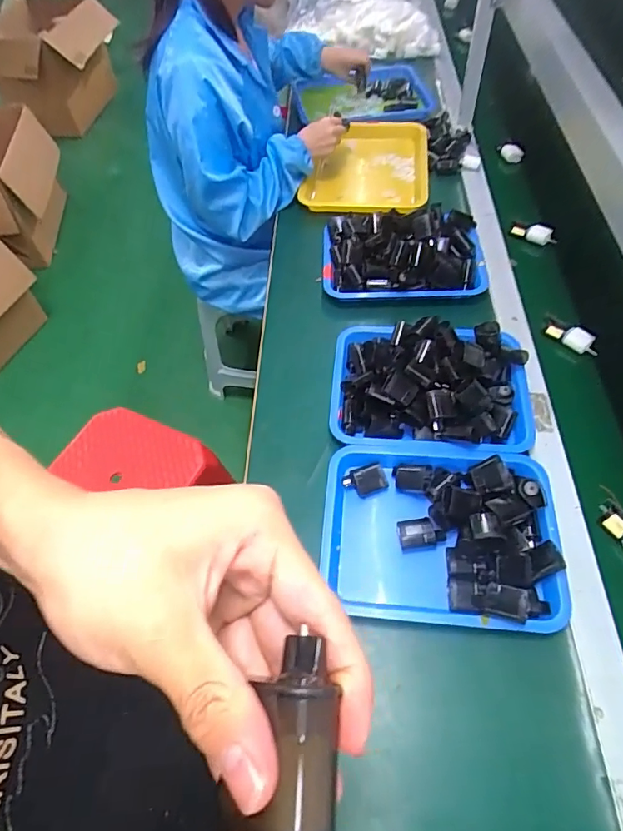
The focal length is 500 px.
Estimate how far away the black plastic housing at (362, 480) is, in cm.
67.8
